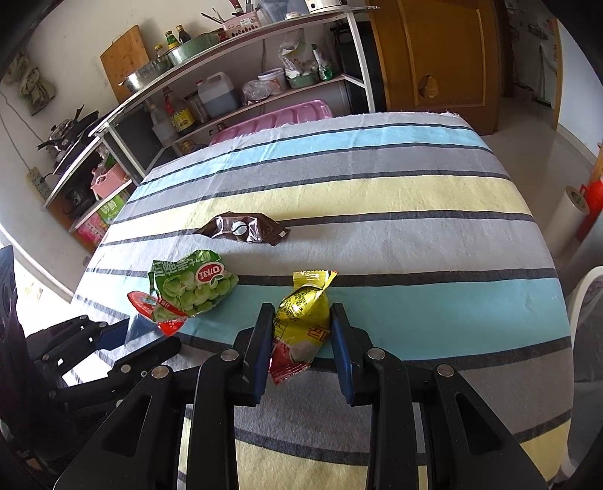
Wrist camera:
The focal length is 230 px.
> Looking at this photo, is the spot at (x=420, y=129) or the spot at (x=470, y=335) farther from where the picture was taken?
spot at (x=420, y=129)
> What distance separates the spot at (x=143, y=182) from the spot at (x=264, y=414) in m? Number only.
0.487
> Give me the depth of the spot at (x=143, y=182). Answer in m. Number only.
0.392
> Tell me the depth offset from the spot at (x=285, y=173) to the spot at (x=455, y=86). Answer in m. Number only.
0.495
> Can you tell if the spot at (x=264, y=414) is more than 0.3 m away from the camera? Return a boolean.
false
